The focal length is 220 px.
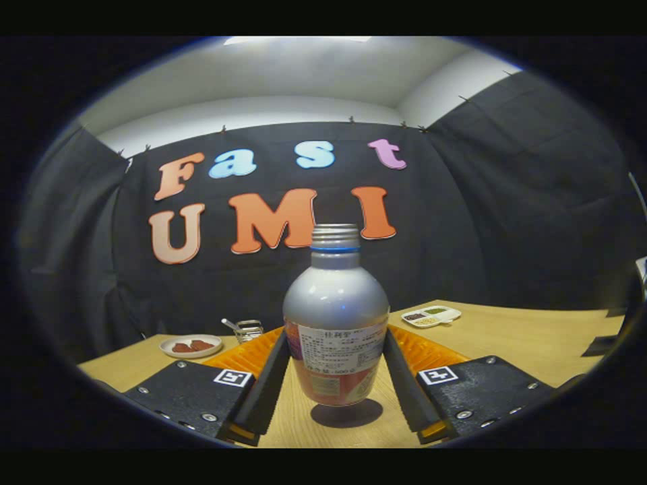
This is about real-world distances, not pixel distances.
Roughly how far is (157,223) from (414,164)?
1.42 meters

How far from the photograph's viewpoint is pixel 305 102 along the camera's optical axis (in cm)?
156.3

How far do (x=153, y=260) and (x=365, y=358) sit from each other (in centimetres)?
107.2

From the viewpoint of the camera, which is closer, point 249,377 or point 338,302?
point 249,377

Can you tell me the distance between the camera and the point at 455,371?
0.06 meters

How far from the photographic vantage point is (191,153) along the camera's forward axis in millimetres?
922

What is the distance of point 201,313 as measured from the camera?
0.82 metres

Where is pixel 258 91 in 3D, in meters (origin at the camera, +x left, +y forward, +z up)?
(0.588, 1.460, 1.563)

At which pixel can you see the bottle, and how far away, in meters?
[336,317], 0.105 meters

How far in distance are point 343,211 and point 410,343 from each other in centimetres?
93.8

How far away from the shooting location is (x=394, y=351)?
4.00 inches

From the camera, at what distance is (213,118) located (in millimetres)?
1335

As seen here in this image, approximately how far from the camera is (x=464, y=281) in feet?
3.00

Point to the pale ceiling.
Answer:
[297,67]

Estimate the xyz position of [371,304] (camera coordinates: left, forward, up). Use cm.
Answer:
(-2.6, 11.1, -3.8)

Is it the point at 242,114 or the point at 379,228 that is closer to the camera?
the point at 379,228

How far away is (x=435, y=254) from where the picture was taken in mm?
1055

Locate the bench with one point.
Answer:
(526,337)

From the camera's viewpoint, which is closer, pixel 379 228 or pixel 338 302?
pixel 338 302

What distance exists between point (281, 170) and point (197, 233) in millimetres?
513
